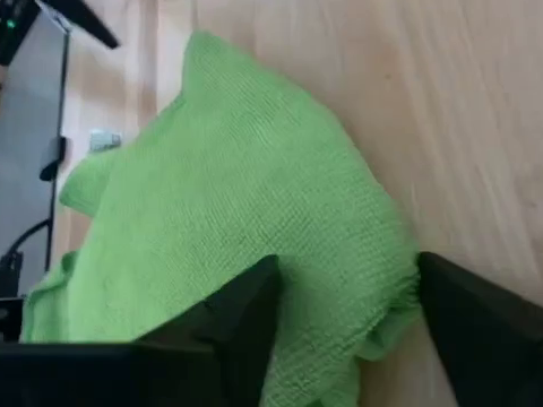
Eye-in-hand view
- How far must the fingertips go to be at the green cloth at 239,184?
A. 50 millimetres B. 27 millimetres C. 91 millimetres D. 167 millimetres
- A. 50 millimetres
